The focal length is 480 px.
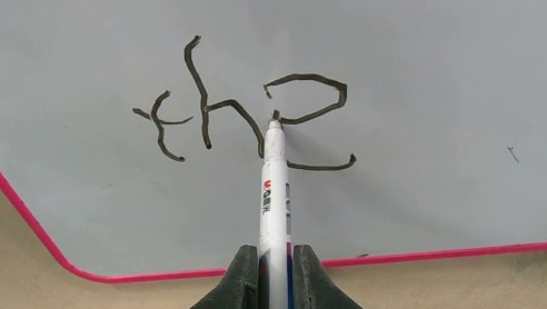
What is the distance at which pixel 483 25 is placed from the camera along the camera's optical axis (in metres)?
0.171

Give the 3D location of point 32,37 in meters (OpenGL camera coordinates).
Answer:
(-0.088, 0.042, -0.182)

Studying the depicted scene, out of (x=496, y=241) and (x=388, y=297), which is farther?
(x=388, y=297)

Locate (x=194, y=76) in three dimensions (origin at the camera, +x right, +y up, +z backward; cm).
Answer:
(-3.0, 2.9, -19.0)

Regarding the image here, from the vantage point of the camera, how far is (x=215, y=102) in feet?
0.647

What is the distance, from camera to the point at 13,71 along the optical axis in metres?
0.191

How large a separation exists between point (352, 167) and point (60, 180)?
136 mm

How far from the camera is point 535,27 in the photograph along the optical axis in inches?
6.72

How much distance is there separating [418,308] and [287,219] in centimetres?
15.3

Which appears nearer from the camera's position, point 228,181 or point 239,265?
point 239,265

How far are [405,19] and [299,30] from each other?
37mm

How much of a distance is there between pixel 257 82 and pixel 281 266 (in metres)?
0.089

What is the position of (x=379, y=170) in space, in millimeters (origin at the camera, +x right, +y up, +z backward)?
(48, -8, -216)

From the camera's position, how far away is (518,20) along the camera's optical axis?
16.9cm

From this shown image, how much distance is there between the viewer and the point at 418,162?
212 mm

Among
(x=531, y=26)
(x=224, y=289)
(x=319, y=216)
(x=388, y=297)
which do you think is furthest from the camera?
(x=388, y=297)

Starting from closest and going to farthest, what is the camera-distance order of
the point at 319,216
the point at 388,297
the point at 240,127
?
the point at 240,127, the point at 319,216, the point at 388,297

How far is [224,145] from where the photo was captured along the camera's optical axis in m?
0.210

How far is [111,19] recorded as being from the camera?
6.95 inches

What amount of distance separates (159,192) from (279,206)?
0.291 ft

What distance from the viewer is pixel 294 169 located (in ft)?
0.714

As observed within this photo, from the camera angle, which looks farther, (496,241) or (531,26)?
(496,241)

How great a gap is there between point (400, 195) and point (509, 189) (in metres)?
0.050
